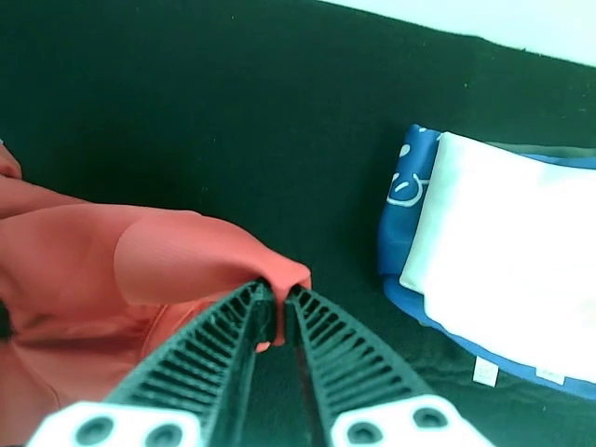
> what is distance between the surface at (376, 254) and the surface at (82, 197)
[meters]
It's about 0.22 m.
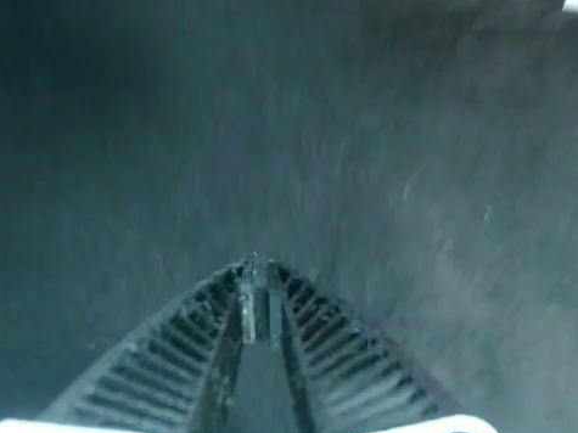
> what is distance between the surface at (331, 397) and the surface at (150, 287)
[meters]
It's about 0.16 m.
